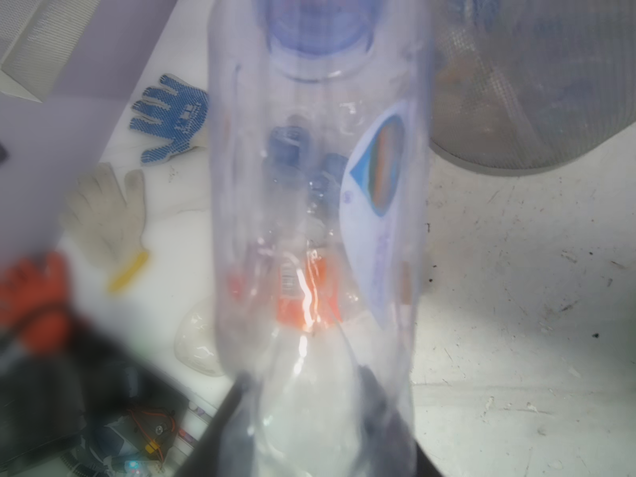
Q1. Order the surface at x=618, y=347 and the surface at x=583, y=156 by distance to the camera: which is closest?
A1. The surface at x=618, y=347

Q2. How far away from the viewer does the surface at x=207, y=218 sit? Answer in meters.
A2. ~0.379m

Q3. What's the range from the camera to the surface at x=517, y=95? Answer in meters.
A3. ~0.202m

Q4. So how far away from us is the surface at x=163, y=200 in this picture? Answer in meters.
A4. ~0.406m

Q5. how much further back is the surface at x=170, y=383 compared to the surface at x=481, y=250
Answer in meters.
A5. ~0.045m

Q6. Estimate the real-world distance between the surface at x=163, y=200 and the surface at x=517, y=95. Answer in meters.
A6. ~0.441m

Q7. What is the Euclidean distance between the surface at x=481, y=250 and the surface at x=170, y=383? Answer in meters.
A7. ~0.396m

